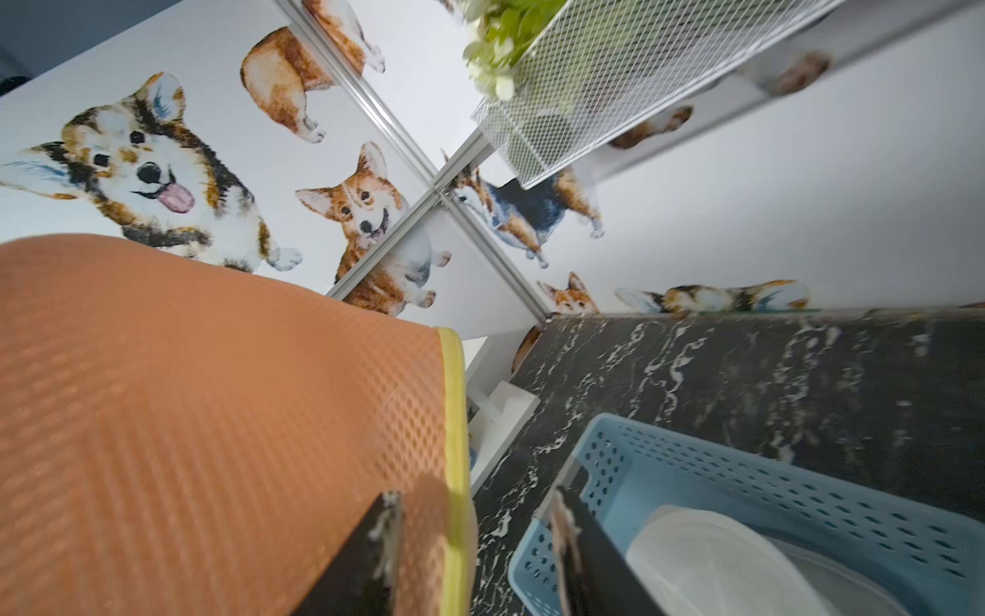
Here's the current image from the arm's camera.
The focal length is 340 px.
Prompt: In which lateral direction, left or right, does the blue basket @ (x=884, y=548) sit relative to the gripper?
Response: right

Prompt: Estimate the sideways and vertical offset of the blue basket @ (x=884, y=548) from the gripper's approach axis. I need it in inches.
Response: right 11.8 in and down 6.7 in

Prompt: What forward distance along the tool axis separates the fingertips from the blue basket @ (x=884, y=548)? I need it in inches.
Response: 3.8 in

